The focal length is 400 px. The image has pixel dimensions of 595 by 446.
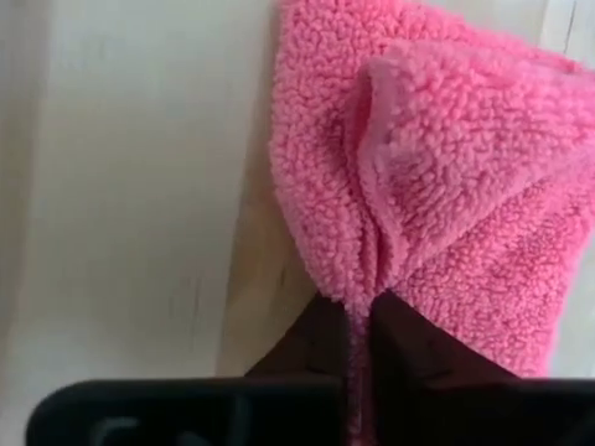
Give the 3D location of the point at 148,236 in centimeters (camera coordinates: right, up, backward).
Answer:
(-3.3, -0.3, -9.0)

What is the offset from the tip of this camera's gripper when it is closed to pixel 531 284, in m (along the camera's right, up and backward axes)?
(0.061, -0.001, -0.020)

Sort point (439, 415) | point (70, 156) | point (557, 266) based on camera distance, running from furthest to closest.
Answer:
1. point (557, 266)
2. point (70, 156)
3. point (439, 415)

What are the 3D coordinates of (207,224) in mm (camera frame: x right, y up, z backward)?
(-21, 0, -95)

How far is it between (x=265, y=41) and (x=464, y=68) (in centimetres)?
4.8

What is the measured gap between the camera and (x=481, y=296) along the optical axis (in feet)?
0.402

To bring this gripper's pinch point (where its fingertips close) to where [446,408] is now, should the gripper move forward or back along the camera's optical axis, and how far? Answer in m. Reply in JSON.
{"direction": "back", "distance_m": 0.056}

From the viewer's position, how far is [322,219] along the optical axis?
0.317 ft

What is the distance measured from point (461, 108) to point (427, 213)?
0.090ft

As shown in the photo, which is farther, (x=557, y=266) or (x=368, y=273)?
(x=557, y=266)

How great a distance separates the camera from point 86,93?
0.081 meters

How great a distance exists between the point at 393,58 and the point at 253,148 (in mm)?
39

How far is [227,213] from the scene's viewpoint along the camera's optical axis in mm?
97

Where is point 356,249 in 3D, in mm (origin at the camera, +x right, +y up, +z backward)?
(14, -6, -97)

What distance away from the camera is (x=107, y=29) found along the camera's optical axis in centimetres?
8.1

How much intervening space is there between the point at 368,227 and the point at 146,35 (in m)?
0.065

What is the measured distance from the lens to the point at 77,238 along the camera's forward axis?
0.085 metres

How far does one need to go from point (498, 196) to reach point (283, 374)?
0.267 ft

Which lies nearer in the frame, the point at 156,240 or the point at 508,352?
the point at 156,240

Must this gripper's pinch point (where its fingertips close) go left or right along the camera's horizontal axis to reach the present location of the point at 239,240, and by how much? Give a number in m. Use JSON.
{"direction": "left", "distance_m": 0.031}

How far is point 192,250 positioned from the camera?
0.095 metres

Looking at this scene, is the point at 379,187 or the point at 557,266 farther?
the point at 557,266

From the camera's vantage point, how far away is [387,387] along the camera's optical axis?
0.078 metres

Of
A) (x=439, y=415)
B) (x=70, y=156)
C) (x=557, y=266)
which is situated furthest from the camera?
(x=557, y=266)

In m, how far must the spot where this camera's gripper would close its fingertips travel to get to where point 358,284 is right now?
0.013

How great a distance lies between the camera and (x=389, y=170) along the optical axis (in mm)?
98

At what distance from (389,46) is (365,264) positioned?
5.6 centimetres
